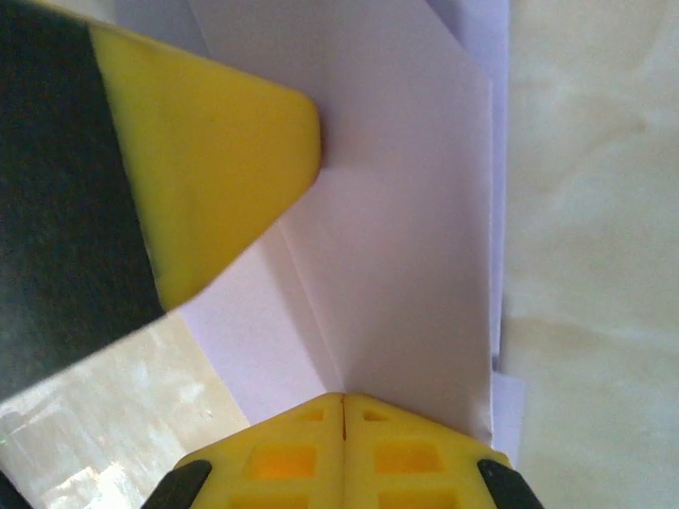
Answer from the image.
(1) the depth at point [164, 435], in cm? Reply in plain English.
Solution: From where the picture was taken, point [164, 435] is about 14.9 cm away.
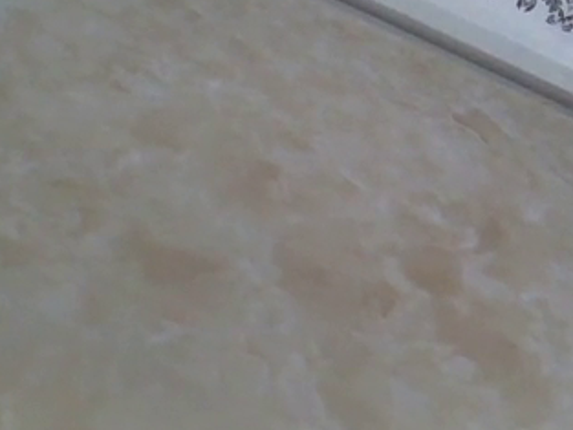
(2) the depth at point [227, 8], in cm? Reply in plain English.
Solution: From where the picture was taken, point [227, 8] is about 49.8 cm away.
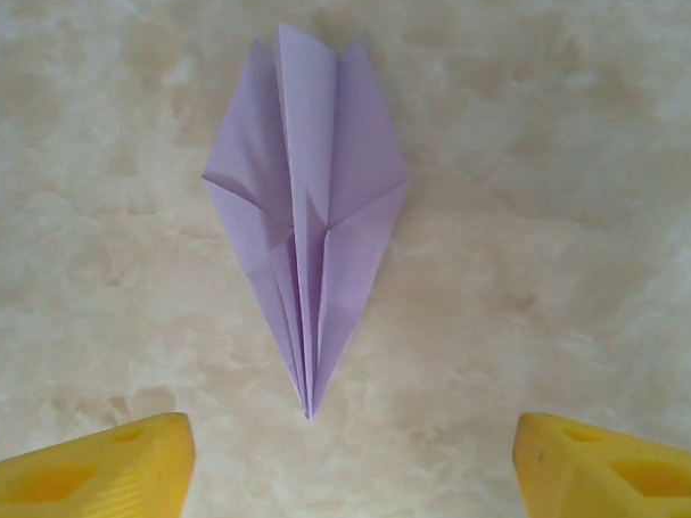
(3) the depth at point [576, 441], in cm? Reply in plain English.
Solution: From where the picture was taken, point [576, 441] is about 7.9 cm away.
